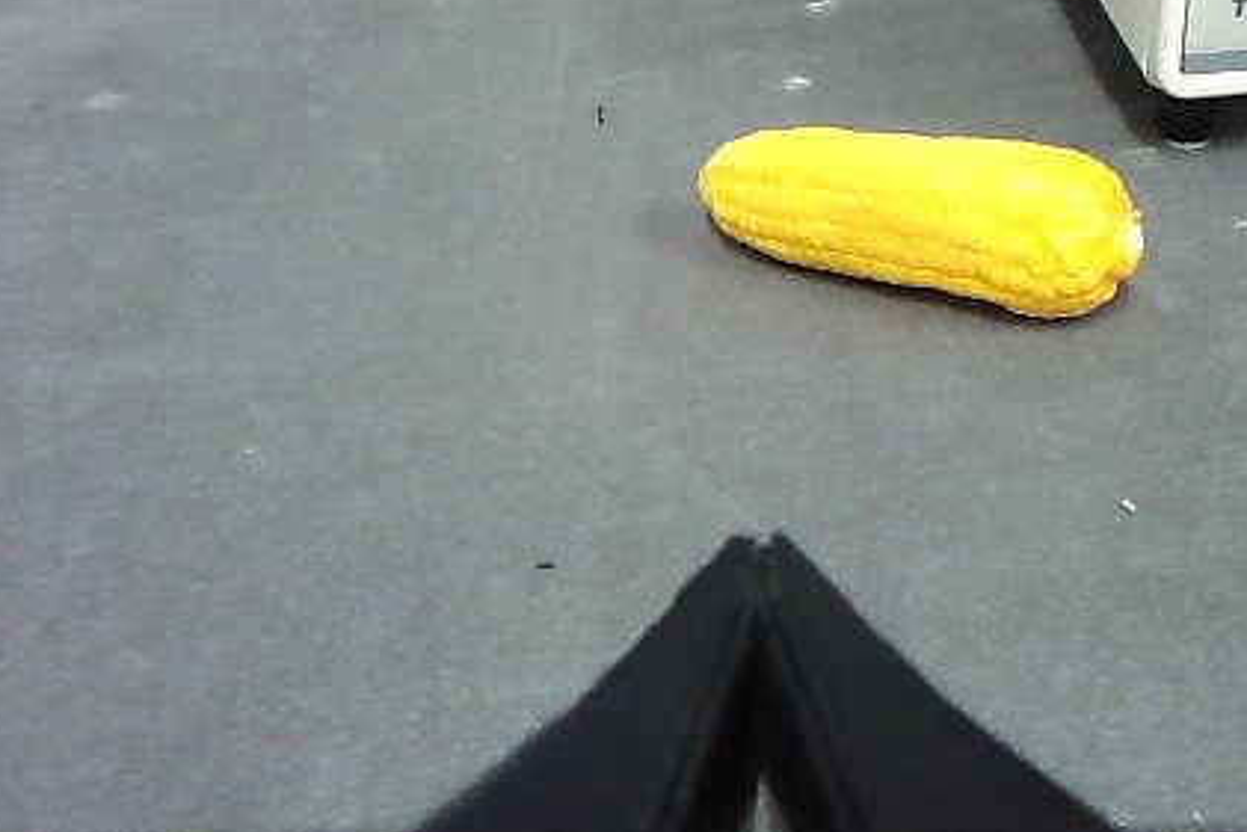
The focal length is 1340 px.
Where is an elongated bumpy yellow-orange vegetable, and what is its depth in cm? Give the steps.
Position in the image: (922, 217)
Edges: (702, 168), (1145, 251)
Apparent size = sqrt((1145 - 702)^2 + (251 - 168)^2) = 451 px
Real size ≈ 13.2 cm
Depth = focal length * real size / apparent size = 1340 * 13.2 / 451 = 39.2 cm
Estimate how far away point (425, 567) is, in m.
0.307
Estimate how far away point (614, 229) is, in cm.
43.0
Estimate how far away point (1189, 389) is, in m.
0.337
